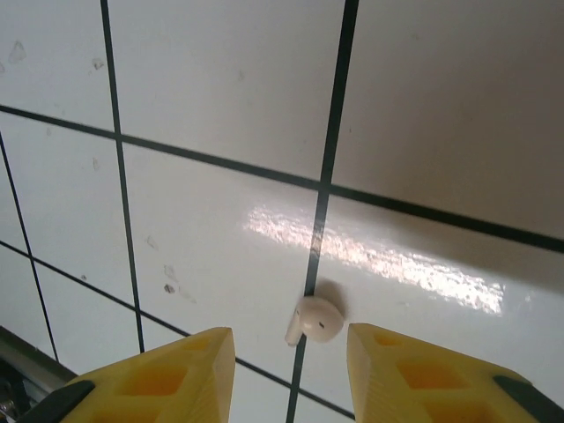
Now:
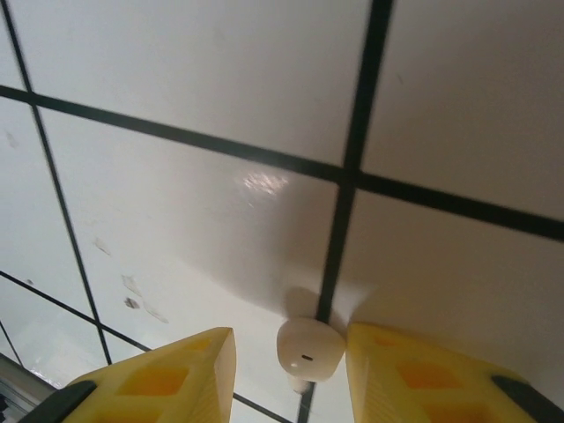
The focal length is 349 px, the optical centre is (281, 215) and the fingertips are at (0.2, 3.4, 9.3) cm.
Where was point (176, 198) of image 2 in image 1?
[211, 205]
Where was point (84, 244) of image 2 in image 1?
[137, 242]
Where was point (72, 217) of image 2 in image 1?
[131, 221]
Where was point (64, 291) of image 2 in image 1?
[113, 283]
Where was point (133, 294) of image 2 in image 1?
[171, 281]
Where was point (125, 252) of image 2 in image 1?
[170, 247]
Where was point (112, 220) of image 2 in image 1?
[163, 222]
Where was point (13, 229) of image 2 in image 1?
[80, 233]
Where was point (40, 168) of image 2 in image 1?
[113, 186]
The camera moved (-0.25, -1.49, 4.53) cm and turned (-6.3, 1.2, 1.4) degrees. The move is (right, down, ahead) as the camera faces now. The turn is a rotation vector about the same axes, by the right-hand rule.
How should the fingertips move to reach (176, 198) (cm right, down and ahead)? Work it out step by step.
In image 1: (211, 205)
Lens distortion: small
With the camera's turn undone = (211, 205) rotated by (6.3, -1.2, -1.4) degrees = (202, 168)
Parallax in y = 168 − 198 = -30 px
Pixels from centre = 168 − 215 = -47 px
Depth = (focal length × move down − pixels from centre × move ahead) / parallax = (349 × (-1.49) − (-47) × 4.53) / (-30) = (-520.01 − (-212.91)) / (-30) = -307.1 / (-30) = 10.2 cm
Right of the camera = (x − centre x) × depth / focal length = (176 − 281) × 10.2 / 349 = -3.1 cm
Down from the camera = (y − centre y) × depth / focal length = (198 − 215) × 10.2 / 349 = -0.5 cm
Offset = (right, down, depth) − fingertips = (-3.1, -0.5, 10.2) − (0.2, 3.4, 9.3) = (-3.3, -3.9, 0.9) cm
Would the fingertips close on that exact spot? no
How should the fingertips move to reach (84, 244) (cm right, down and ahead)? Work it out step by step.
In image 1: (137, 242)
Lens distortion: small
With the camera's turn undone = (137, 242) rotated by (6.3, -1.2, -1.4) degrees = (129, 207)
Parallax in x = 129 − 84 = 45 px
Pixels from centre = 129 − 281 = -152 px
Depth = (focal length × move right − pixels from centre × move ahead) / parallax = (349 × (-0.25) − (-152) × 4.53) / 45 = (-87.25 − (-688.56)) / 45 = 601.31 / 45 = 13.4 cm
Right of the camera = (x − centre x) × depth / focal length = (84 − 281) × 13.4 / 349 = -7.6 cm
Down from the camera = (y − centre y) × depth / focal length = (244 − 215) × 13.4 / 349 = 1.1 cm
Offset = (right, down, depth) − fingertips = (-7.6, 1.1, 13.4) − (0.2, 3.4, 9.3) = (-7.8, -2.3, 4.1) cm
Would the fingertips close on that exact spot? no
